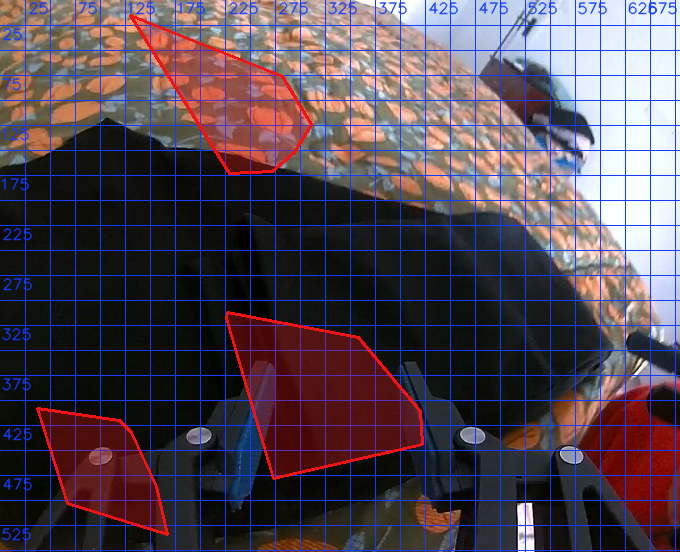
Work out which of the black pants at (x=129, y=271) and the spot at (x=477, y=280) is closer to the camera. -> The black pants at (x=129, y=271).
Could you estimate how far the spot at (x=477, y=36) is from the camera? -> Roughly 190.6 cm.
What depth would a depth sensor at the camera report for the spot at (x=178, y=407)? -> Roughly 11.8 cm.
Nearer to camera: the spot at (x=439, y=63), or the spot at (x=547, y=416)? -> The spot at (x=547, y=416).
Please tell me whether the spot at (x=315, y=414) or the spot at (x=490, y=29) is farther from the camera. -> The spot at (x=490, y=29).
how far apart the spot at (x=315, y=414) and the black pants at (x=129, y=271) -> Roughly 10.7 cm.
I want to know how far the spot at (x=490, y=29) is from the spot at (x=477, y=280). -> Roughly 257.9 cm.
